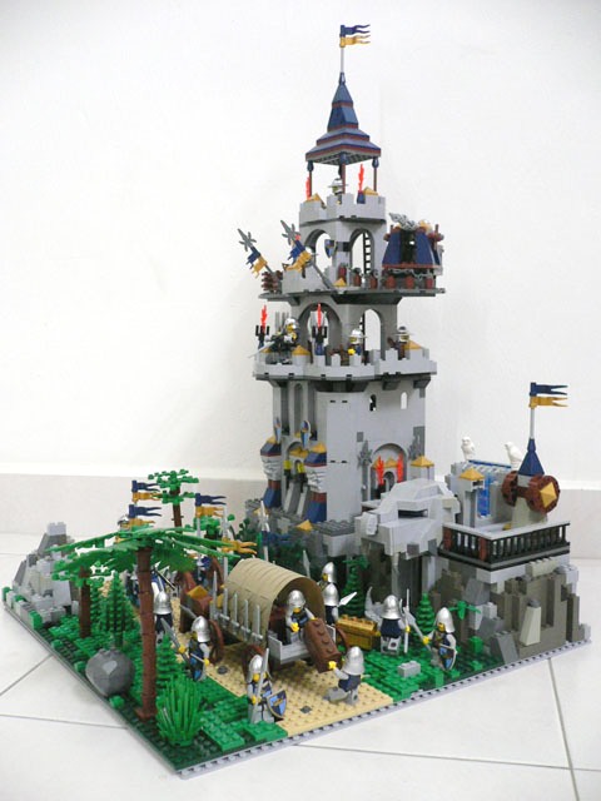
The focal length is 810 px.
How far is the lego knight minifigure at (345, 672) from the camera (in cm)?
56.9
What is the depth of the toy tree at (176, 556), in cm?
55.3
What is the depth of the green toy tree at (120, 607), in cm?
67.2
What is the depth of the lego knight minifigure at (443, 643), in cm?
62.0
